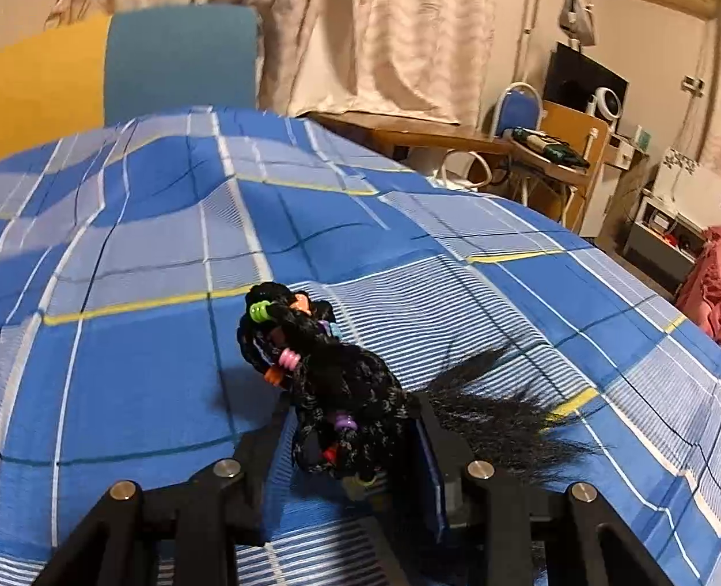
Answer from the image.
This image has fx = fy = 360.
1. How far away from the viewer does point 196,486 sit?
0.065m
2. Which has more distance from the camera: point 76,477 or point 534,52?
point 534,52
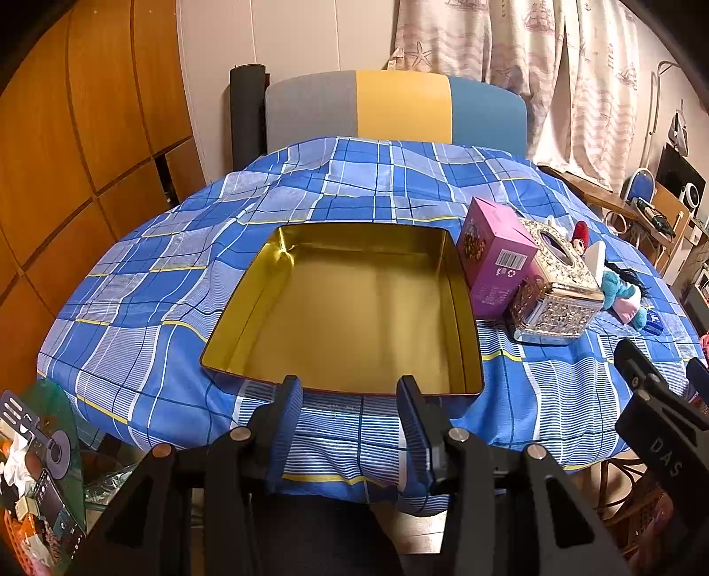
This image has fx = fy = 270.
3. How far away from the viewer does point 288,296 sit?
0.386m
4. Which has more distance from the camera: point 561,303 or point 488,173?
point 488,173
